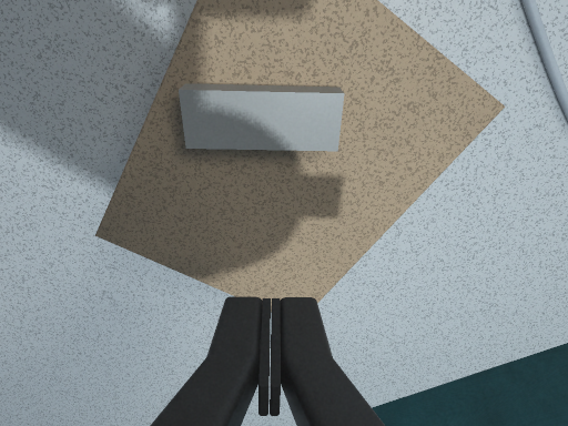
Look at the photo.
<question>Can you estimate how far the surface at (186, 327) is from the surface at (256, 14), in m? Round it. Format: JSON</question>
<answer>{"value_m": 0.28}</answer>
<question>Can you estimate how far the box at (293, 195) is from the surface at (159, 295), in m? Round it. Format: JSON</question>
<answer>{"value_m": 0.20}</answer>
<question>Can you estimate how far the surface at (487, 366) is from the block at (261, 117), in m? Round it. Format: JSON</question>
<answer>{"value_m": 0.37}</answer>
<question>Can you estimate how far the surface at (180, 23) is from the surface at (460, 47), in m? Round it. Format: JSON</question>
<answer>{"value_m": 0.16}</answer>
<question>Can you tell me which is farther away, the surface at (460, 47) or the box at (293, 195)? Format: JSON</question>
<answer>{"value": "surface at (460, 47)"}</answer>
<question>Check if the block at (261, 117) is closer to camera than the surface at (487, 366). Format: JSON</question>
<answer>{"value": true}</answer>
